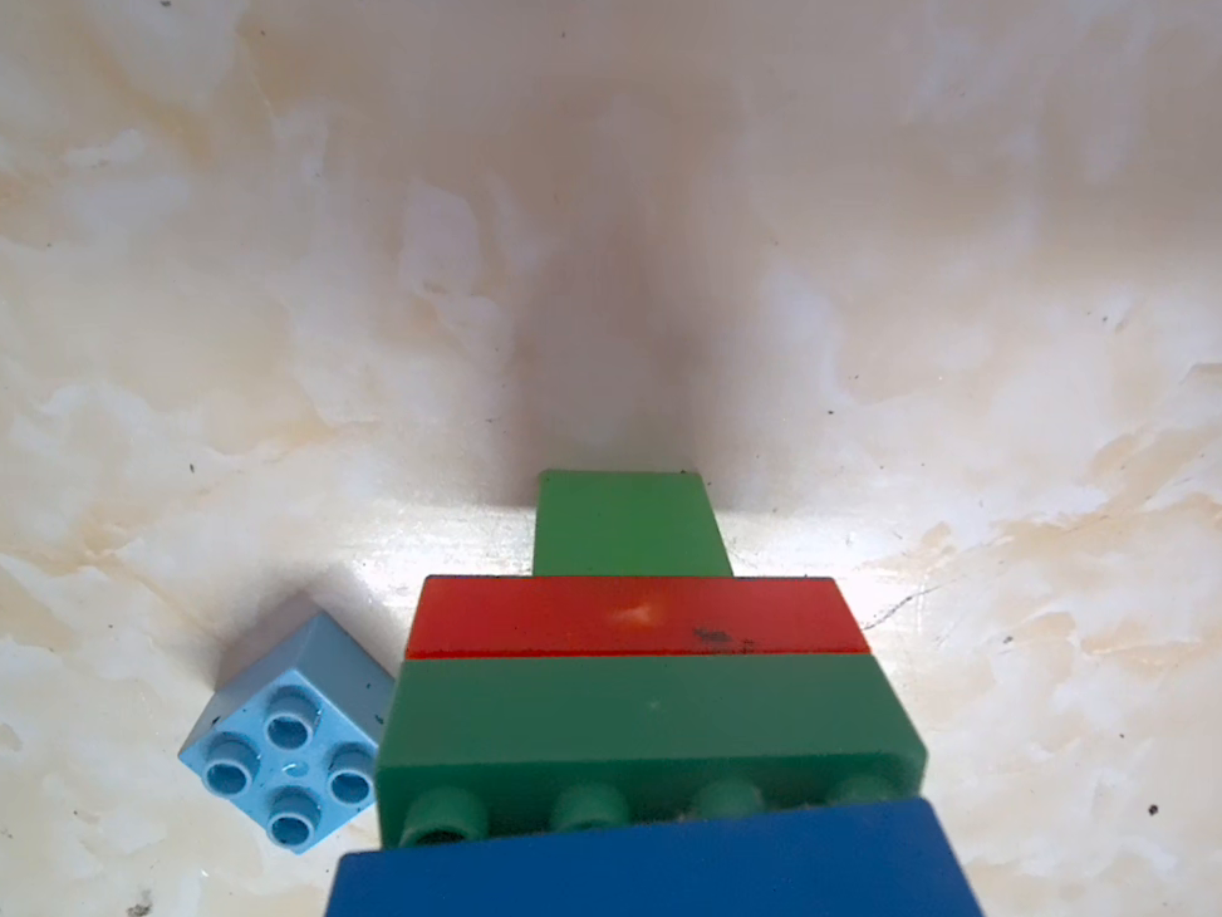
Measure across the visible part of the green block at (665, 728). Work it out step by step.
Real span: about 6.3 cm
Edges: (378, 756), (900, 707)
Span in the image = sqrt((900 - 378)^2 + (756 - 707)^2) = 524 px
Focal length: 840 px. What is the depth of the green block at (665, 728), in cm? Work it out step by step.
Distance from the camera = focal length * real span / span in the image = 840 * 6.3 / 524 = 10.1 cm
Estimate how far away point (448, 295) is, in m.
0.148
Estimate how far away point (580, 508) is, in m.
0.152
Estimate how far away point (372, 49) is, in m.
0.132
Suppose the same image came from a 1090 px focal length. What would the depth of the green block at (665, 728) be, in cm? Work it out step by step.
Distance from the camera = focal length * real span / span in the image = 1090 * 6.3 / 524 = 13.1 cm
